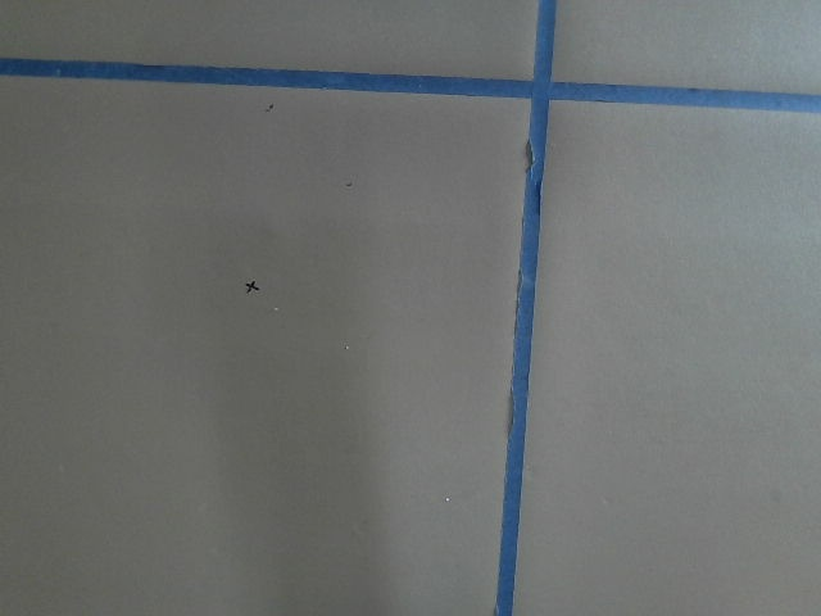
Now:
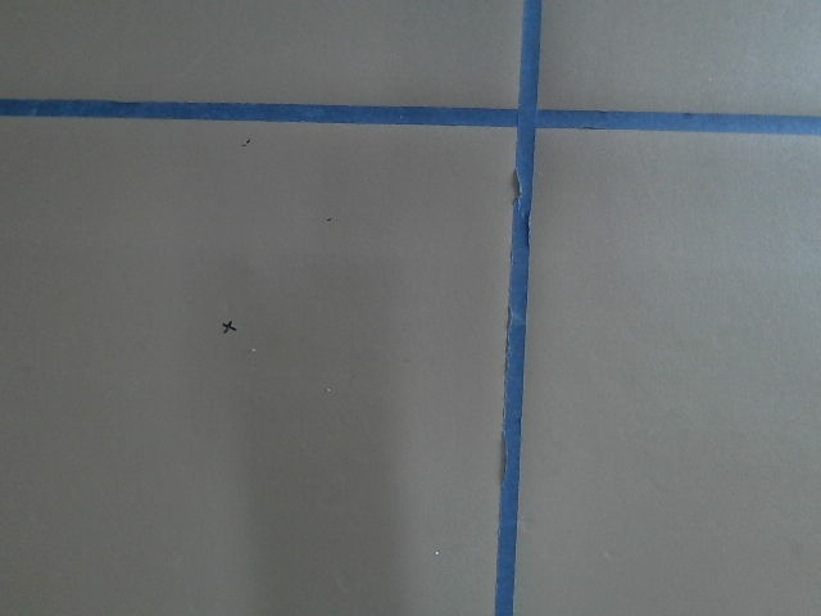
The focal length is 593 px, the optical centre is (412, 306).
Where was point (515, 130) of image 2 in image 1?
[529, 101]
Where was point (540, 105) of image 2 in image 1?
[554, 78]
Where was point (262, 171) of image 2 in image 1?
[284, 136]
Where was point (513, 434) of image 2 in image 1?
[521, 390]
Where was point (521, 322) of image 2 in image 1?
[531, 285]
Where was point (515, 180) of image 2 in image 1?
[528, 149]
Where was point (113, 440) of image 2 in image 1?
[139, 394]
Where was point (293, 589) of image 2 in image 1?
[312, 533]
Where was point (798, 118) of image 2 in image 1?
[795, 96]
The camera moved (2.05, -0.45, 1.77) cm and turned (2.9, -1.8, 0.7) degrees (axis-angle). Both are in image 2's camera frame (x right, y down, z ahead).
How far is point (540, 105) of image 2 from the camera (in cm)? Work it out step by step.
Match in image 1: (554, 78)
Lens distortion: small
Corrected for the turn = (554, 78) rotated by (-2.9, 1.8, -0.7) degrees = (569, 108)
Parallax in x = 569 - 540 = 29 px
Pixels from centre = 569 - 412 = 157 px
Depth = (focal length · move right - pixels from centre · move ahead) / parallax = (593 · 2.05 - 157 · 1.77) / 29 = (1215.65 - 277.89) / 29 = 937.76 / 29 = 32.3 cm
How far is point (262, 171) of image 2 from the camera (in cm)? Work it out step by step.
Match in image 1: (284, 136)
Lens distortion: small
Corrected for the turn = (284, 136) rotated by (-2.9, 1.8, -0.7) degrees = (303, 170)
Parallax in x = 303 - 262 = 41 px
Pixels from centre = 303 - 412 = -109 px
Depth = (focal length · move right - pixels from centre · move ahead) / parallax = (593 · 2.05 - (-109) · 1.77) / 41 = (1215.65 - (-192.93)) / 41 = 1408.58 / 41 = 34.4 cm
